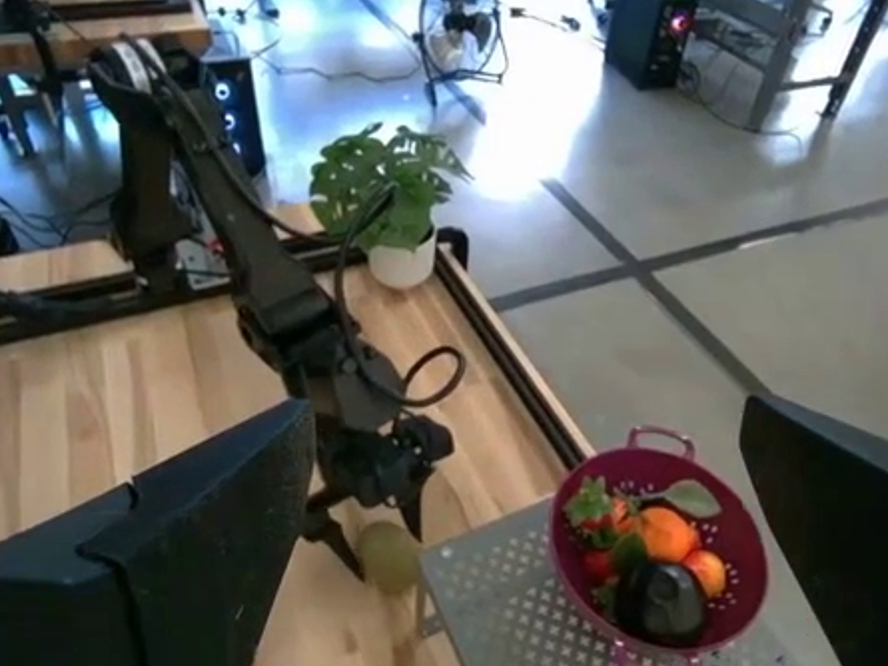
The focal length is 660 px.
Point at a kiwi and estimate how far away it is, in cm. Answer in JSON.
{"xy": [388, 547], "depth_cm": 60.9}
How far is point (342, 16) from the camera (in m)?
4.075
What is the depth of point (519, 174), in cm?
286.2
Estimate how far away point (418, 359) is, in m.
0.833
